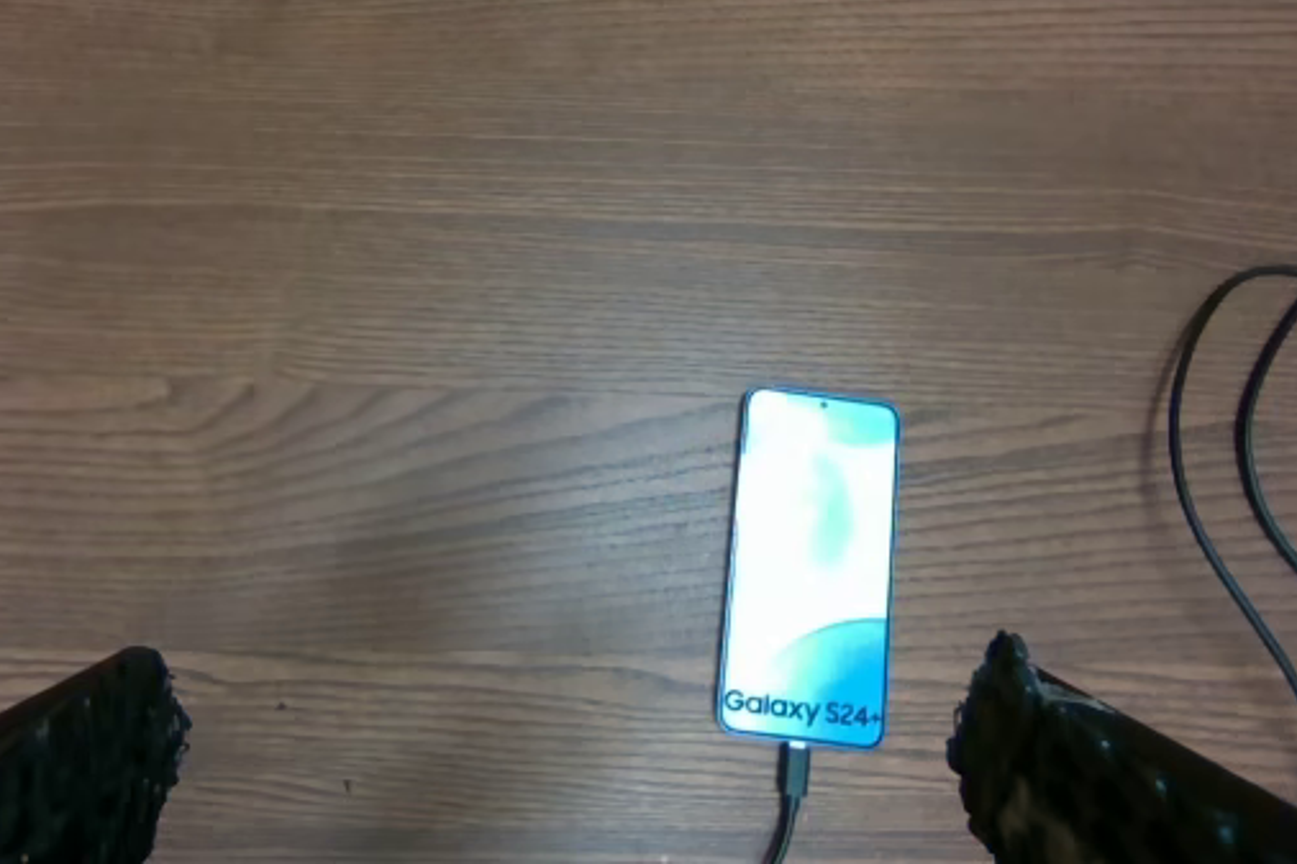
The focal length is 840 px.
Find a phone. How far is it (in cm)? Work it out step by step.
Location: (818, 465)
Opposite edges: (799, 739), (823, 396)
Size in pixels = sqrt((823 - 799)^2 + (739 - 396)^2) = 344 px
Actual size: about 15.6 cm
Depth = focal length * actual size / size in pixels = 840 * 15.6 / 344 = 38.1 cm
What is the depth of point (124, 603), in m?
0.37
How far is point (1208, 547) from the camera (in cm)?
39.1
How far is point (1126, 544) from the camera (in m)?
0.40
